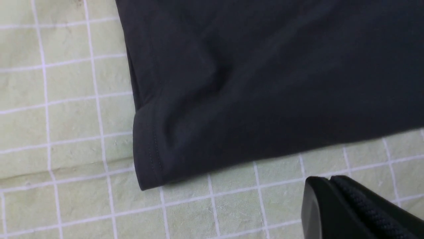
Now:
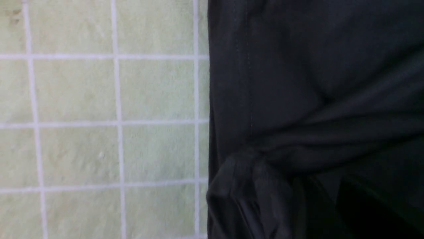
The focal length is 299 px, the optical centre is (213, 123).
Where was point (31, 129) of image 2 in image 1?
[91, 62]
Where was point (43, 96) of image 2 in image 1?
[96, 44]
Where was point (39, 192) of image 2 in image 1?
[96, 100]
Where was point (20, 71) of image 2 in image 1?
[84, 31]
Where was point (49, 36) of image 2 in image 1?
[98, 12]
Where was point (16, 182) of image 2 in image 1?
[82, 95]
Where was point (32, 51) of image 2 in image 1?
[90, 21]
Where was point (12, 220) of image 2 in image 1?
[79, 120]
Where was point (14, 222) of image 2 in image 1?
[80, 121]
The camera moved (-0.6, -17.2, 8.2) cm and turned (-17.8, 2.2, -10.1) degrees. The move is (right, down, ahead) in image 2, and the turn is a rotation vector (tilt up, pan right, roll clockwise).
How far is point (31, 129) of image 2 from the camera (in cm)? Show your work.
Same point in image 1: (91, 62)
Lens distortion: small
Corrected for the turn = (91, 62) rotated by (17.8, -2.2, 10.1) degrees = (83, -73)
Parallax in y = -73 − 129 = -202 px
Pixels from centre = -73 − 123 = -196 px
Depth = (focal length × move down − pixels from centre × move ahead) / parallax = (299 × (-17.2) − (-196) × 8.2) / (-202) = (-5142.8 − (-1607.2)) / (-202) = -3535.6 / (-202) = 17.5 cm
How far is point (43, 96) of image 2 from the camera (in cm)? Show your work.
Same point in image 1: (96, 44)
Lens distortion: small
Corrected for the turn = (96, 44) rotated by (17.8, -2.2, 10.1) degrees = (90, -96)
Parallax in y = -96 − 96 = -192 px
Pixels from centre = -96 − 123 = -219 px
Depth = (focal length × move down − pixels from centre × move ahead) / parallax = (299 × (-17.2) − (-219) × 8.2) / (-192) = (-5142.8 − (-1795.8)) / (-192) = -3347 / (-192) = 17.4 cm
